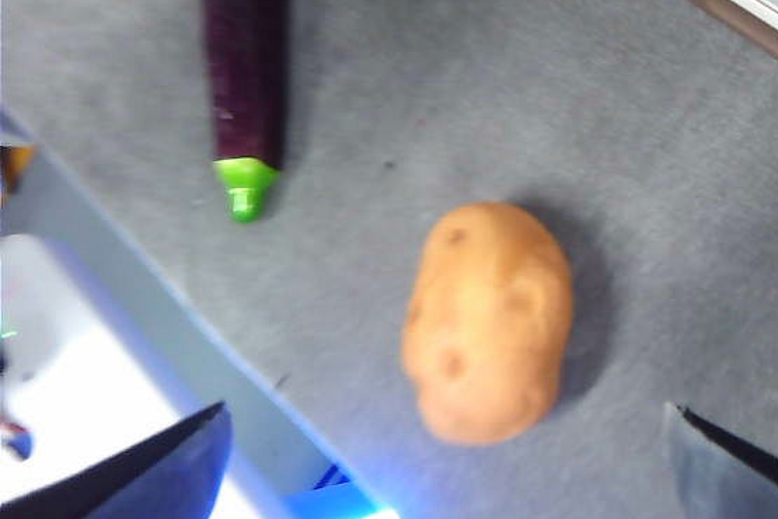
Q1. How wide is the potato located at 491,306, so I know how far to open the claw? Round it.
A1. 0.06 metres

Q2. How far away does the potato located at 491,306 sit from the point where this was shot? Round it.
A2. 0.22 metres

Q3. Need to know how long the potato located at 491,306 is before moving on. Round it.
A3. 0.09 metres

